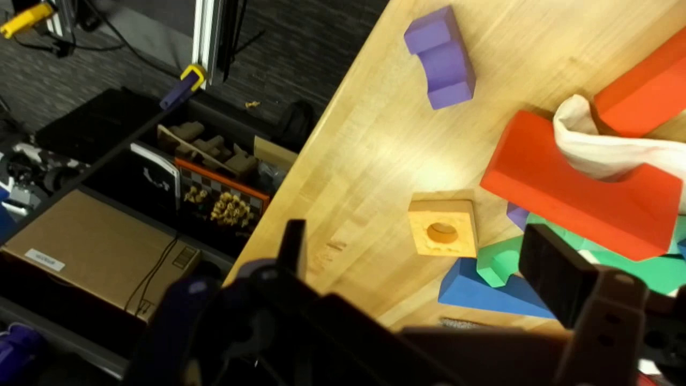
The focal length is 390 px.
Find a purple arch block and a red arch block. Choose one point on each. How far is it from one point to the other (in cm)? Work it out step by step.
Purple arch block: at (442, 59), depth ≈ 35.7 cm
Red arch block: at (579, 187), depth ≈ 34.0 cm
Gap across the image ≈ 16.4 cm
Depth gap = 35.7 - 34.0 = 1.7 cm
Straight-line distance = √(gap across the image² + depth gap²) = √(16.4² + 1.7²) = 16.5 cm
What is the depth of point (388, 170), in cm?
48.9
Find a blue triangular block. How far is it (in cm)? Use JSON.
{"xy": [487, 295], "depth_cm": 52.3}
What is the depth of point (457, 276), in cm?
52.6
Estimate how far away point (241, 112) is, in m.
1.728
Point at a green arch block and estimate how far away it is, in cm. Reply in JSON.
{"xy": [498, 260], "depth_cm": 49.8}
